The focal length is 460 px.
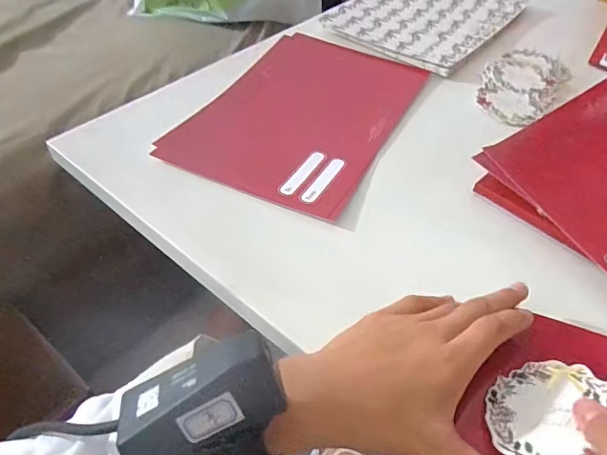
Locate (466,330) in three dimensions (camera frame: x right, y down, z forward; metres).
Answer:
(0.089, 0.056, 0.248)

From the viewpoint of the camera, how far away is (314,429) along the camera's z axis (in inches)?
8.40

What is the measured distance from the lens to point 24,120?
0.616 metres

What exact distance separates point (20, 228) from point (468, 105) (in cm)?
57.0

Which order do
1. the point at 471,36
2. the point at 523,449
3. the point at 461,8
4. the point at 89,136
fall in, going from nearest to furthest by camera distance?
the point at 523,449
the point at 89,136
the point at 471,36
the point at 461,8

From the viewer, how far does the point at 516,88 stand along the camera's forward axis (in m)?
0.490

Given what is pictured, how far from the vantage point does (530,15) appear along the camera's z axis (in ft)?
2.021

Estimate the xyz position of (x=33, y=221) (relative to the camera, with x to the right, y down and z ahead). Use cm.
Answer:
(-36.0, -0.8, 61.6)

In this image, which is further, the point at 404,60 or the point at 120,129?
the point at 404,60

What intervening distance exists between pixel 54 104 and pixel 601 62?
700 mm

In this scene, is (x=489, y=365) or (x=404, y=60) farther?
(x=404, y=60)

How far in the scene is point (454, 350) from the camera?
9.43 inches

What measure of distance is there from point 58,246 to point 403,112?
1.683 feet

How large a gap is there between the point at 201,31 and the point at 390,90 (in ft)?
1.342

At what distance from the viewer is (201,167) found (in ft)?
1.266

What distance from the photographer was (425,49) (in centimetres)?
52.4

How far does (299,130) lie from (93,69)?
0.412 metres

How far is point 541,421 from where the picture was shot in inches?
9.42

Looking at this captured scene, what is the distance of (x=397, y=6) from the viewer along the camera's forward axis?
60.7 cm

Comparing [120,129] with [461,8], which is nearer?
[120,129]

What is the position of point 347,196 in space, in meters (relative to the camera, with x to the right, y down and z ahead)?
(0.036, -0.025, 0.375)

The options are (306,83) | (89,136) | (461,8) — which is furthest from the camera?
(461,8)

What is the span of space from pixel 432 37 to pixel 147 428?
1.717 ft
